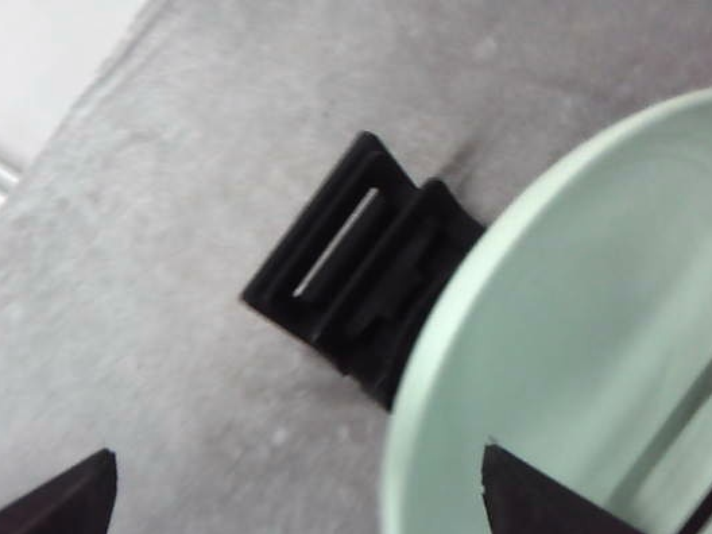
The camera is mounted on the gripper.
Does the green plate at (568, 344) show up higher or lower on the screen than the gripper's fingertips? Higher
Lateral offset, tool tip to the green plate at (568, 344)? 85 mm right
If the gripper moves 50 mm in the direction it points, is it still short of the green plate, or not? Yep
